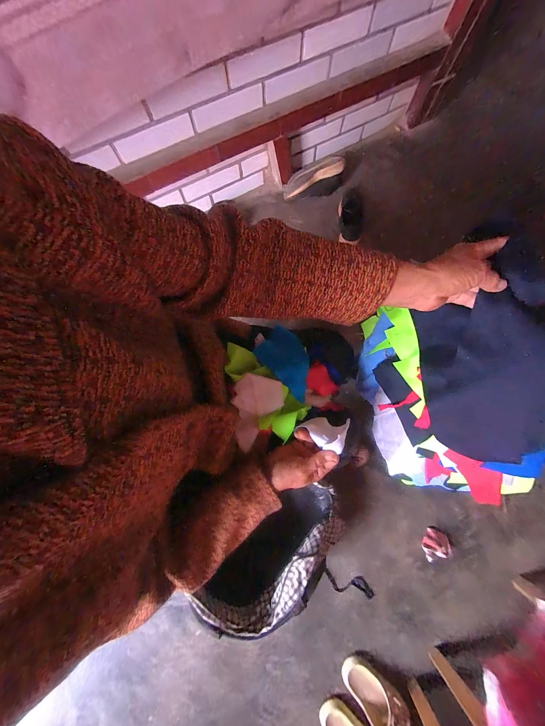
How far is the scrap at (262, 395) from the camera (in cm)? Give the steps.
Edges: (233, 396), (285, 396)
True span parallel to the image plane ≈ 8.9 cm
Apparent span = 285 - 233 = 52 px
Focal length ≈ 240 px
Depth = focal length * true span / apparent span = 240 * 8.9 / 52 = 41.1 cm
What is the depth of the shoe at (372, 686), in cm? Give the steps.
Edges: (351, 655), (395, 725)
True span parallel to the image plane ≈ 23.9 cm
Apparent span = sqrt((395 - 351)^2 + (725 - 655)^2) = 83 px
Depth = focal length * true span / apparent span = 240 * 23.9 / 83 = 69.1 cm
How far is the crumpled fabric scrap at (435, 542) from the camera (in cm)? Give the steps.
Edges: (432, 526), (432, 563)
True span parallel to the image plane ≈ 11.8 cm
Apparent span = 563 - 526 = 37 px
Depth = focal length * true span / apparent span = 240 * 11.8 / 37 = 76.5 cm
